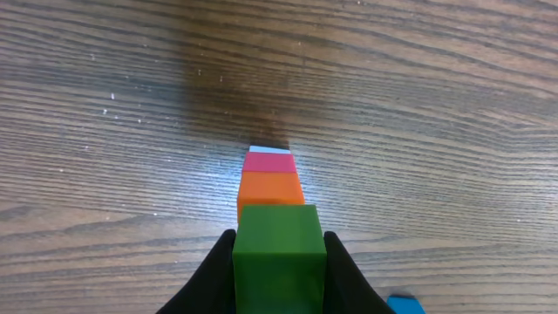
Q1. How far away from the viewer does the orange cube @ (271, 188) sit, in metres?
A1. 0.123 metres

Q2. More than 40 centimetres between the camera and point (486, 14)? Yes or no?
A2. No

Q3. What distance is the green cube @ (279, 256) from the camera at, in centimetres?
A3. 8.1 centimetres

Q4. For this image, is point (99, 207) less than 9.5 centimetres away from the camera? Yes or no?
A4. No

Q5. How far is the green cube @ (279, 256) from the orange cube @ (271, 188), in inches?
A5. 1.8 inches

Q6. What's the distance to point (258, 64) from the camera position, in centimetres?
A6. 16.7 centimetres

